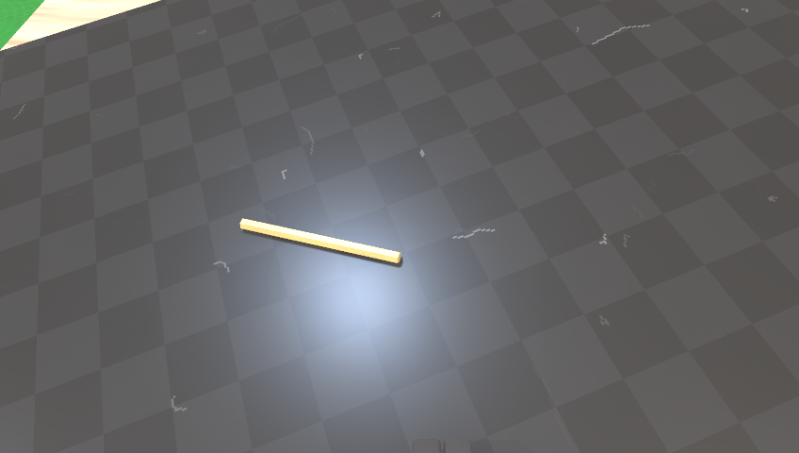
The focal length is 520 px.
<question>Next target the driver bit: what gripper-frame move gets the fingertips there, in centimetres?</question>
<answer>4.0cm left; 3.3cm up; 6.2cm forward</answer>
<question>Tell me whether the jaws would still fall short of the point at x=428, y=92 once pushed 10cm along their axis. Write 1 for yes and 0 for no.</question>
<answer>1</answer>
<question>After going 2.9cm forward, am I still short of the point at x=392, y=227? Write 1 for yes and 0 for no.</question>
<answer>1</answer>
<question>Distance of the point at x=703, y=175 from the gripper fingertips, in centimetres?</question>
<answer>13.5cm</answer>
